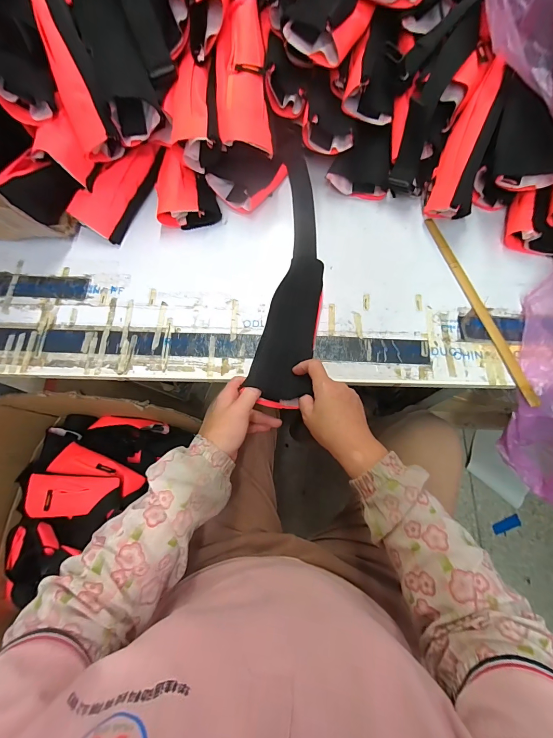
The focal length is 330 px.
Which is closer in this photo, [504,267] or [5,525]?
[504,267]

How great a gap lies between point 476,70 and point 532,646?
26.34 inches

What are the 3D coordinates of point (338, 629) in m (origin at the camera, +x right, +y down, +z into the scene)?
(0.051, 0.216, 0.269)

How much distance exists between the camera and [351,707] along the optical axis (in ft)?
0.678

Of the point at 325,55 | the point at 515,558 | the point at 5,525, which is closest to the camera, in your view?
the point at 325,55

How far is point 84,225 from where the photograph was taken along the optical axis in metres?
0.552

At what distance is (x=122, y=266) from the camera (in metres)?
0.551

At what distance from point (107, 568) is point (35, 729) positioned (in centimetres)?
13.1

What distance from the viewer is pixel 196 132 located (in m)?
0.469

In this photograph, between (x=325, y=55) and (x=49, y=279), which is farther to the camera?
(x=49, y=279)

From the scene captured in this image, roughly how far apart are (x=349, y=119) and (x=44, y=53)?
451 millimetres

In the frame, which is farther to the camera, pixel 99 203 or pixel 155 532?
pixel 99 203

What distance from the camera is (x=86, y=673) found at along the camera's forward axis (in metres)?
0.229

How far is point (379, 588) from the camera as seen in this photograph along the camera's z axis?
0.440 meters

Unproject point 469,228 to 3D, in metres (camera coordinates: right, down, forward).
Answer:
(0.327, -0.238, 0.551)

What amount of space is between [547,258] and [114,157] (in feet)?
2.349

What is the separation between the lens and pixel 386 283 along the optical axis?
519mm

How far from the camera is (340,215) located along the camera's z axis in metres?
0.561

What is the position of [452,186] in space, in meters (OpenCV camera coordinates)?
(0.266, -0.276, 0.490)

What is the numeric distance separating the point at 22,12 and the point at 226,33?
27.4 cm

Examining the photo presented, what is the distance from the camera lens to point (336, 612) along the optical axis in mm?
294

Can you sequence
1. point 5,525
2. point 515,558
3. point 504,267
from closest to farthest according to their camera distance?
point 504,267, point 5,525, point 515,558

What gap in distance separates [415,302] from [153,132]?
48.5 cm
